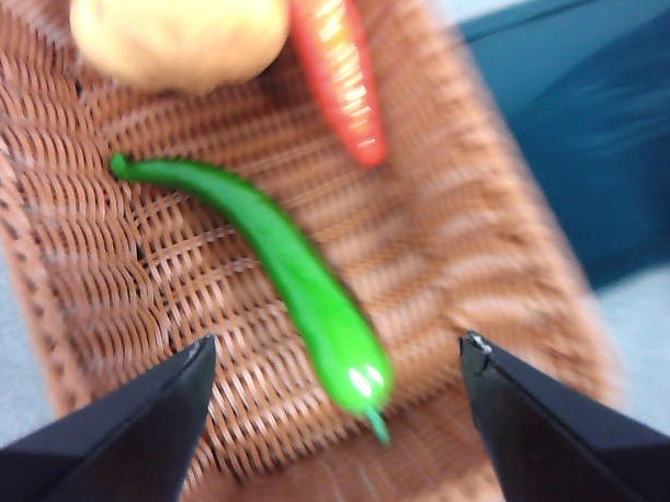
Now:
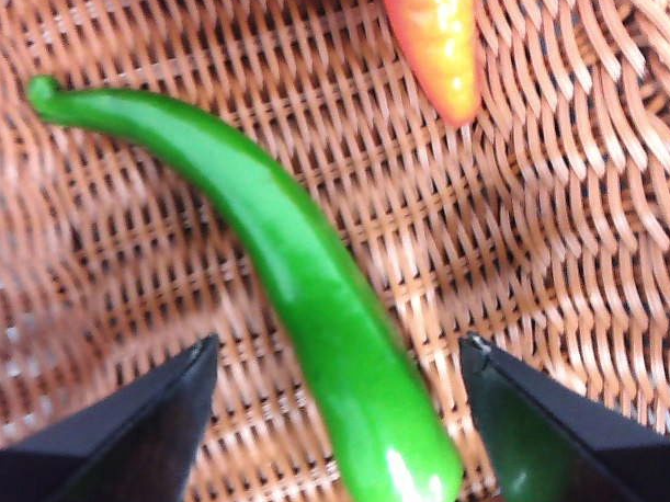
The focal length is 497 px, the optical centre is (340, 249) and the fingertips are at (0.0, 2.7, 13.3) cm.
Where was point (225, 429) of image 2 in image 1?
[243, 368]
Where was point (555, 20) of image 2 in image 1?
[415, 105]
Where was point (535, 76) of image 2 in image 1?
[409, 136]
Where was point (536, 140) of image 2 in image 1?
[417, 173]
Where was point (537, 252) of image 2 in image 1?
[432, 240]
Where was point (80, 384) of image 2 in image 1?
[149, 339]
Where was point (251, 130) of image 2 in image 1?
[248, 177]
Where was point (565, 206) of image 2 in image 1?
[441, 210]
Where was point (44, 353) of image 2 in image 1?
[127, 319]
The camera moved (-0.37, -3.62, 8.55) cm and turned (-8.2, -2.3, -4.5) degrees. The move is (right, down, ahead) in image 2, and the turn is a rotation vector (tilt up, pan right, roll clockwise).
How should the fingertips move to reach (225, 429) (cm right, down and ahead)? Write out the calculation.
Match in image 1: (243, 368)
Lens distortion: small
Corrected for the turn = (243, 368) rotated by (8.2, 2.3, 4.5) degrees = (259, 287)
Parallax in y = 287 - 429 = -142 px
Pixels from centre = 287 - 249 = 38 px
Depth = (focal length * move down - pixels from centre * move ahead) / parallax = (497 * (-3.62) - 38 * 8.55) / (-142) = (-1799.14 - 324.9) / (-142) = -2124.04 / (-142) = 15.0 cm
Right of the camera = (x - centre x) * depth / focal length = (225 - 340) * 15.0 / 497 = -3.5 cm
Down from the camera = (y - centre y) * depth / focal length = (429 - 249) * 15.0 / 497 = 5.4 cm
From the fingertips = (right, down, depth) - fingertips = (-3.5, 5.4, 15.0) - (0.0, 2.7, 13.3) = (-3.5, 2.7, 1.7) cm
Between the fingers? no
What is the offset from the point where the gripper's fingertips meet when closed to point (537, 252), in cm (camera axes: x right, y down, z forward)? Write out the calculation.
Match in image 1: (432, 240)
Lens distortion: small
Corrected for the turn = (432, 240) rotated by (8.2, 2.3, 4.5) degrees = (457, 176)
Parallax in x = 457 - 537 = -80 px
Pixels from centre = 457 - 340 = 117 px
Depth = (focal length * move right - pixels from centre * move ahead) / parallax = (497 * (-0.37) - 117 * 8.55) / (-80) = (-183.89 - 1000.35) / (-80) = -1184.24 / (-80) = 14.8 cm
Right of the camera = (x - centre x) * depth / focal length = (537 - 340) * 14.8 / 497 = 5.9 cm
Down from the camera = (y - centre y) * depth / focal length = (252 - 249) * 14.8 / 497 = 0.1 cm
From the fingertips = (right, down, depth) - fingertips = (5.9, 0.1, 14.8) - (0.0, 2.7, 13.3) = (5.9, -2.6, 1.5) cm
Between the fingers? no
